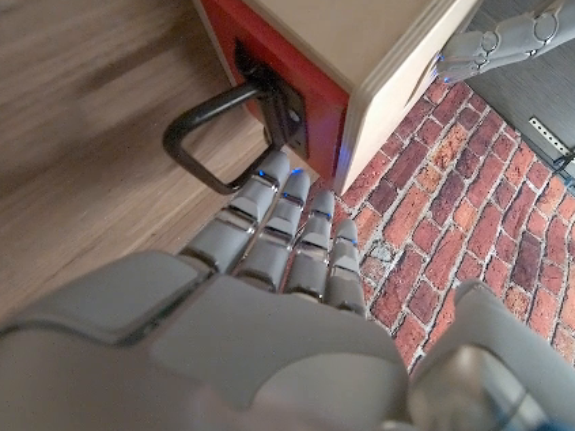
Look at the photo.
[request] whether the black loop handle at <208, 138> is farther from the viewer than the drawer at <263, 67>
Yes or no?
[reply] yes
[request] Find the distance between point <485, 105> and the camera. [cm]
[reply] about 90.0 cm
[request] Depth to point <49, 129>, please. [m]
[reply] about 0.160 m
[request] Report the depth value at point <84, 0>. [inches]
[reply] about 5.3 in
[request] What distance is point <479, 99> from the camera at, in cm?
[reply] about 90.5 cm
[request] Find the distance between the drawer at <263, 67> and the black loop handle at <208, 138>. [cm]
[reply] about 12.5 cm
